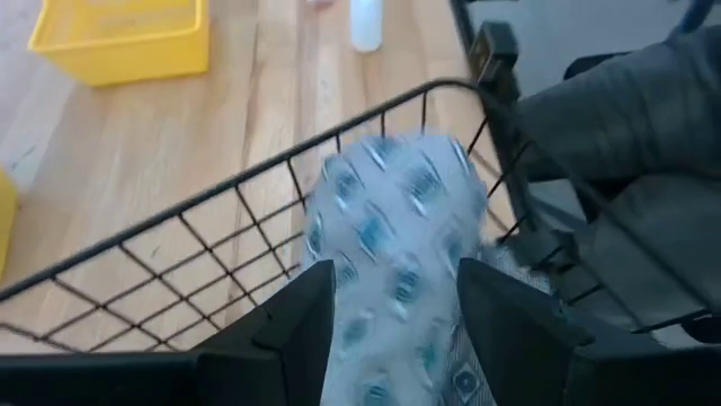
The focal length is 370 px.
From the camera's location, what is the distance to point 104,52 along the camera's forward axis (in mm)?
334

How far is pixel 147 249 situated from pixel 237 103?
16.7cm

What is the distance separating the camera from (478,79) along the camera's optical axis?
1.210ft

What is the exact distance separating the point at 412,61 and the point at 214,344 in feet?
1.30

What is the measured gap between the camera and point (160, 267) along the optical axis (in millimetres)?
279

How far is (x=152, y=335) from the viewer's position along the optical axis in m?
0.24

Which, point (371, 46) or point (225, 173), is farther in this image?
point (371, 46)

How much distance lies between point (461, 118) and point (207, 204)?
25.0 cm

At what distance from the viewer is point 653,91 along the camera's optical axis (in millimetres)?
484

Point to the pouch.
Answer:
[393, 214]

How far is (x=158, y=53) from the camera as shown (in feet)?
1.15

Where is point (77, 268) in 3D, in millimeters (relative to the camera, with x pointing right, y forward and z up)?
(-220, 277, -48)

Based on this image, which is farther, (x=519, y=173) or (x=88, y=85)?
(x=88, y=85)

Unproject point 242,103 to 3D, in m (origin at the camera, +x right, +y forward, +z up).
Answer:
(-0.122, 0.367, 0.104)

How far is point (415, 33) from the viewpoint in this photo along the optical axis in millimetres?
425

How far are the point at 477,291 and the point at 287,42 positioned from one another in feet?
1.31

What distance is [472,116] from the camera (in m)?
0.36

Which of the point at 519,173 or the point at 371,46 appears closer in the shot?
the point at 519,173
